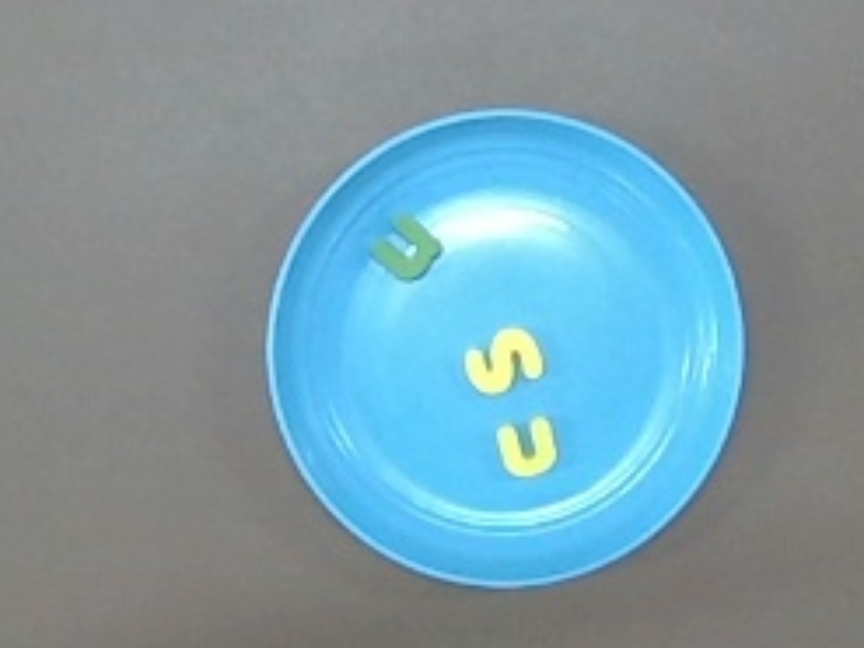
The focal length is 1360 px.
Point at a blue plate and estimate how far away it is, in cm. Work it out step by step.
Location: (505, 316)
Endpoints: (507, 113), (507, 586)
Size in the image = 586 − 113 = 473 px
Physical size ≈ 19.6 cm
Depth = focal length × physical size ÷ size in the image = 1360 × 19.6 ÷ 473 = 56.4 cm
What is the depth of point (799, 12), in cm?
56.5
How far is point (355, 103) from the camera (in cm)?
57.1
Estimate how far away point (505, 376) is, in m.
0.579
